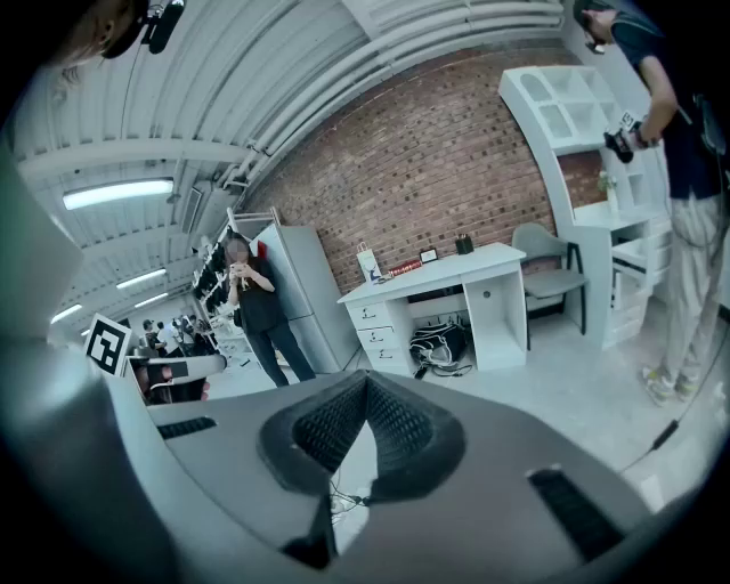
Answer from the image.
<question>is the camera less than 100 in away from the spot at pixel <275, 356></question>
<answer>Yes.</answer>
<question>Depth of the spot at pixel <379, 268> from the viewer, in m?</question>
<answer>Around 1.665 m.</answer>
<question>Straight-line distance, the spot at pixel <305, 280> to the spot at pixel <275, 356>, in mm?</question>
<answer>Around 766 mm.</answer>
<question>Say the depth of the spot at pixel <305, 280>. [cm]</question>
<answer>Around 145.9 cm.</answer>
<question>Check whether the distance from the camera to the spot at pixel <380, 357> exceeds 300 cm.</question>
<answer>No.</answer>
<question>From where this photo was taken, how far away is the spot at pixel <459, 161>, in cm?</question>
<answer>Around 106.9 cm.</answer>
